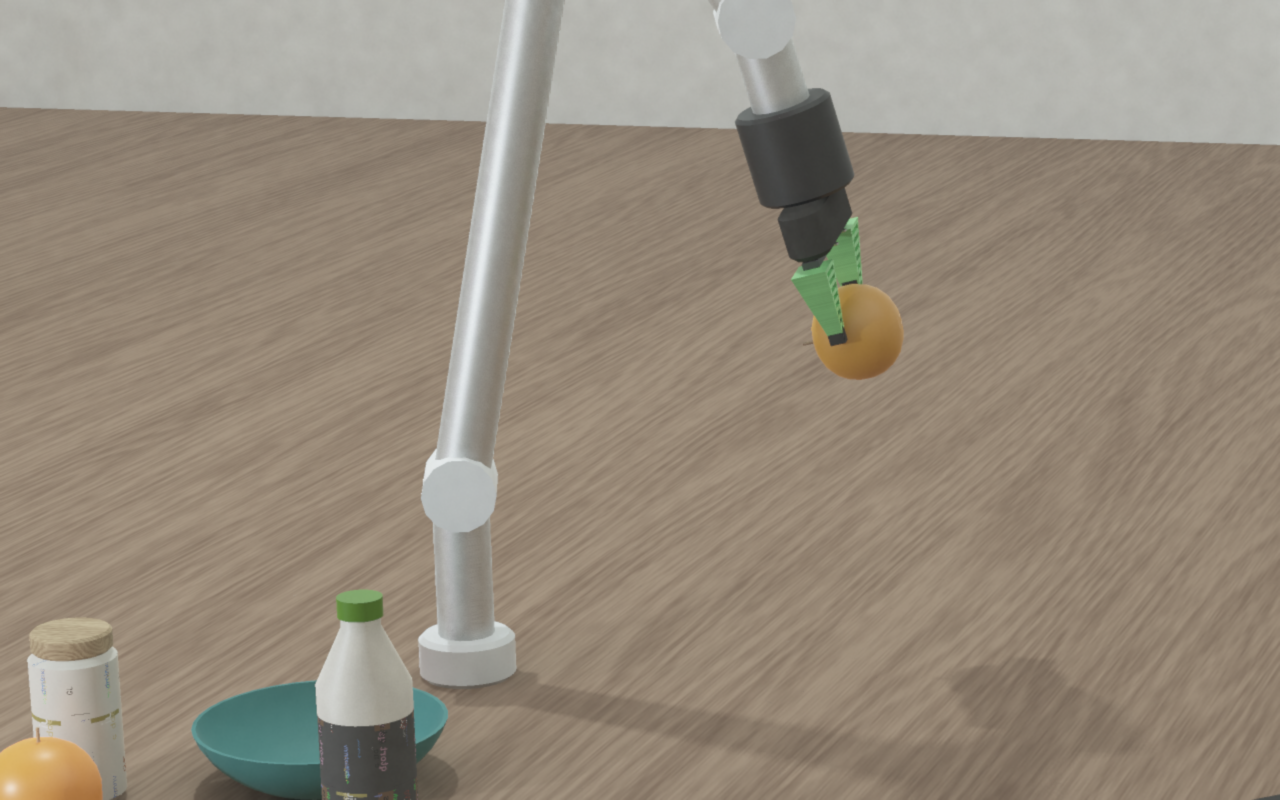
Of the jar seen at (80, 693) and pixel (273, 60), the one sitting further away is pixel (273, 60).
The vector from the jar seen at (80, 693) to pixel (273, 60) has a length of 11.3 ft.
Pixel (588, 357) and the bottle seen at (365, 709) sit about 5.2 ft from each other.
The image puts the bottle seen at (365, 709) at a depth of 6.6 ft.
As far as I can tell, pixel (313, 797) is 7.2 ft from the camera.
The depth of pixel (491, 630) is 8.1 ft.
Between pixel (877, 299) and pixel (588, 357), the object deeper in the scene is pixel (588, 357).
The direct distance between pixel (205, 742) and pixel (332, 781) works out to 0.8 ft.
